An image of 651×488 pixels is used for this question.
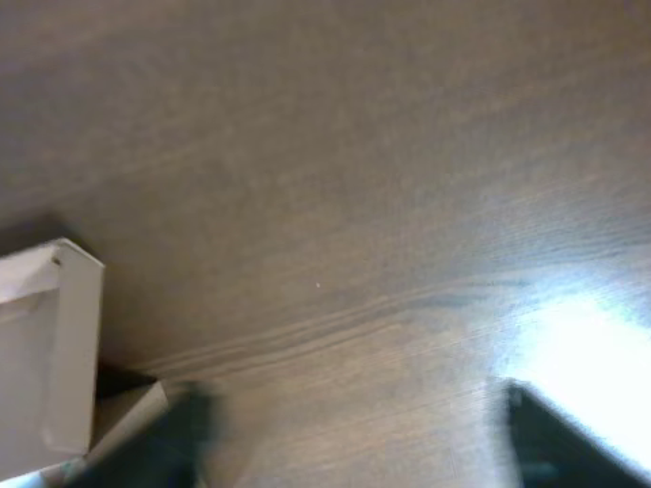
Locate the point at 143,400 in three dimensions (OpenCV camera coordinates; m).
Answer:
(-0.136, 0.118, 0.340)

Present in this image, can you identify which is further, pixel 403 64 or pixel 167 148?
pixel 167 148

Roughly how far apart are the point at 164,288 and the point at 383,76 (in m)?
0.23

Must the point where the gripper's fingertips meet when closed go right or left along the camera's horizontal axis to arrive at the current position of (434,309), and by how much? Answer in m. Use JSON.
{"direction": "right", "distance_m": 0.079}

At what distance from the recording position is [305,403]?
36.5 centimetres

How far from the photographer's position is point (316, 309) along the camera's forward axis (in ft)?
1.15

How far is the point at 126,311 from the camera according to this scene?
36.4cm

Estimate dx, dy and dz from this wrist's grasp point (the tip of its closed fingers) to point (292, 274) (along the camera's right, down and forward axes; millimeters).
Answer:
(-32, -11, 251)

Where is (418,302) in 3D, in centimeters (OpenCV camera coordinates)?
(7.3, 4.6, 34.2)

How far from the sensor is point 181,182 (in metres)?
0.34

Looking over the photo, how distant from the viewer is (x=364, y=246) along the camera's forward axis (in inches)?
13.27

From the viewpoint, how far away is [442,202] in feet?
1.07

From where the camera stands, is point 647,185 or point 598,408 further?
point 598,408

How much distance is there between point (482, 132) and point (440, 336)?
0.528 feet

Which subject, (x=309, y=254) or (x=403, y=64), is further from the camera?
(x=309, y=254)

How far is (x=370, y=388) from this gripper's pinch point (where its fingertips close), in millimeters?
278

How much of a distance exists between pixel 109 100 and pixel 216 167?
0.297 ft

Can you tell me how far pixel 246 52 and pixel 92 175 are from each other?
0.488 ft

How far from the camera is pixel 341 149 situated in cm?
32.5

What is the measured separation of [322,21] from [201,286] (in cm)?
21.8

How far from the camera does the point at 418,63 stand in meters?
0.31

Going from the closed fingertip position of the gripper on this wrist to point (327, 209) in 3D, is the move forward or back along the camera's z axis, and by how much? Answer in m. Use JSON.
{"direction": "forward", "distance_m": 0.240}

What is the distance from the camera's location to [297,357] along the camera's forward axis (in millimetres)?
359

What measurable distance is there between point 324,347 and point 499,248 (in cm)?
15.8

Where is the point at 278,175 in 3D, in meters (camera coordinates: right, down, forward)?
(-0.034, -0.051, 0.333)
